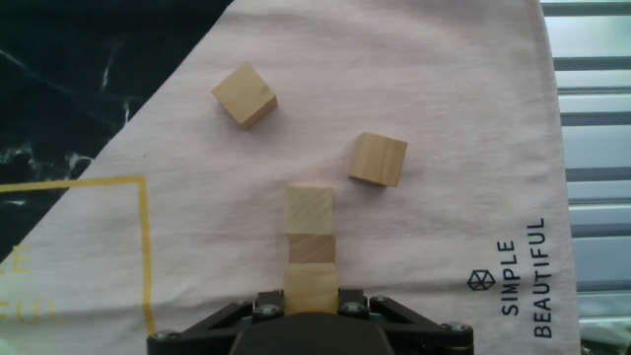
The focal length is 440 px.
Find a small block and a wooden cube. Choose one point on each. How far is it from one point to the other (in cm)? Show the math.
Small block: at (312, 247), depth: about 28.0 cm
Wooden cube: at (308, 200), depth: about 28.1 cm
Difference across the image: about 2.9 cm
Depth difference = 28.1 - 28.0 = 0.1 cm
Distance = sqrt(difference across the image^2 + depth difference^2) = sqrt(2.9^2 + 0.1^2) = 2.9 cm
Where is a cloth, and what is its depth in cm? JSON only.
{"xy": [426, 73], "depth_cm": 31.4}
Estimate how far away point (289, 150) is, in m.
0.310
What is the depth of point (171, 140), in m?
0.307
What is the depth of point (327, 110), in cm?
31.1
